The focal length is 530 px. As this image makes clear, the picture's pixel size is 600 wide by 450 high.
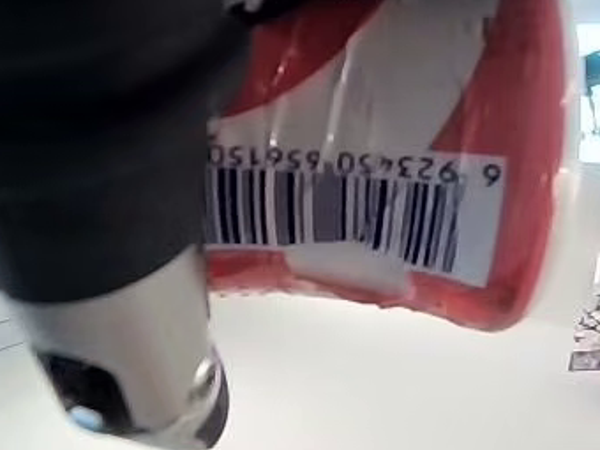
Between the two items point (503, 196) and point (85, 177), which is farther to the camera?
point (503, 196)

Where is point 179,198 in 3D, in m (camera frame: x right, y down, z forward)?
(-0.015, -0.003, 0.066)

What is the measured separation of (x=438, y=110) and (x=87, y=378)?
64 mm

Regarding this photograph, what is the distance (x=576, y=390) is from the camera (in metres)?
1.94

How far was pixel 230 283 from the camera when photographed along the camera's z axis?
3.77 inches

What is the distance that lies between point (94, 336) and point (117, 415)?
15 mm

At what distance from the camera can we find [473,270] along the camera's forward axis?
0.09 metres

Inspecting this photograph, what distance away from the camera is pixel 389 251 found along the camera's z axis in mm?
87

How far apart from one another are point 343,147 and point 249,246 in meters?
0.02

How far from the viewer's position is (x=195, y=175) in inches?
2.63

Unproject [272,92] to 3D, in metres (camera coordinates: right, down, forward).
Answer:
(-0.005, -0.022, 0.087)

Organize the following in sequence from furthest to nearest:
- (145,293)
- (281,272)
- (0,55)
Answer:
(281,272) > (145,293) > (0,55)

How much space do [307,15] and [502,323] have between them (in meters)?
0.06

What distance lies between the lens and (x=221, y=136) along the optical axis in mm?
88

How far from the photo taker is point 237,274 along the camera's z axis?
94 mm

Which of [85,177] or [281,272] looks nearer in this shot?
[85,177]

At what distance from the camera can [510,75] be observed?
7.9cm

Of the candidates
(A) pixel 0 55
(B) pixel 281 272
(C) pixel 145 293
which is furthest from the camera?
(B) pixel 281 272

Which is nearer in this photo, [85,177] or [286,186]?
[85,177]

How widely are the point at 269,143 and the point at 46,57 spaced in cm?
4.2

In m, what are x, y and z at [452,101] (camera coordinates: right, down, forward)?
(0.023, -0.019, 0.081)

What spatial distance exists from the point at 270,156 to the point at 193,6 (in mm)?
35

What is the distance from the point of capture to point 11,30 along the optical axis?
0.05m
